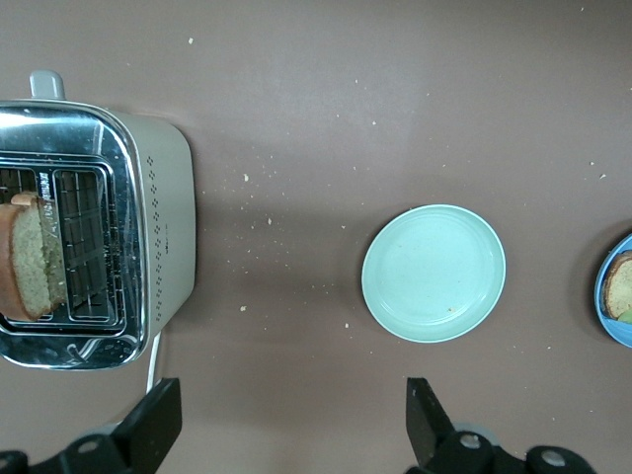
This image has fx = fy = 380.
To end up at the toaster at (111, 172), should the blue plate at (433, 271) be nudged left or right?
left
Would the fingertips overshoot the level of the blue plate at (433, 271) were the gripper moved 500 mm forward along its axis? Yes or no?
yes
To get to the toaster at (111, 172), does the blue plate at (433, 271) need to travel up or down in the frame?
up
